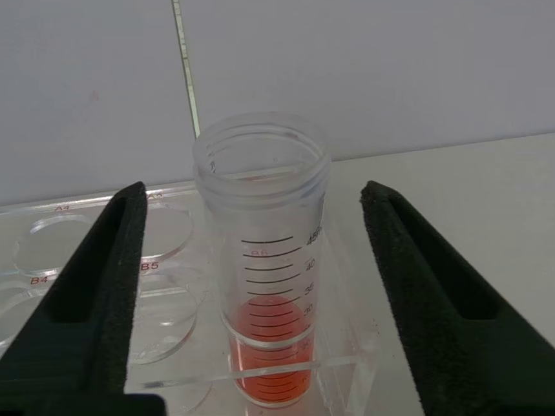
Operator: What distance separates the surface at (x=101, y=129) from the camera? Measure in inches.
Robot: Around 9.8 in.
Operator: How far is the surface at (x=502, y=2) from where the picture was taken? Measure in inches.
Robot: Roughly 9.7 in from the viewpoint.
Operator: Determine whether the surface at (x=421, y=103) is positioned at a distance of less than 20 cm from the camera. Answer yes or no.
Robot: No
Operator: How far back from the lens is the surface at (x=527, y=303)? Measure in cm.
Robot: Maybe 22.0 cm.
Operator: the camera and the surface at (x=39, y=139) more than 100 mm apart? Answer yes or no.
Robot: Yes
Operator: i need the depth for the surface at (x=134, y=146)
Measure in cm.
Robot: That's 26.0 cm.
